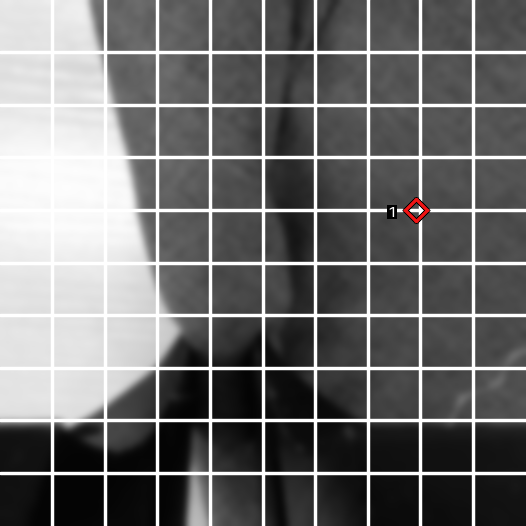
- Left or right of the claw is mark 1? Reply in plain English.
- I'd say right.
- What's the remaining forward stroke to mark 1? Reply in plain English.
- Around 2.5 cm forward.
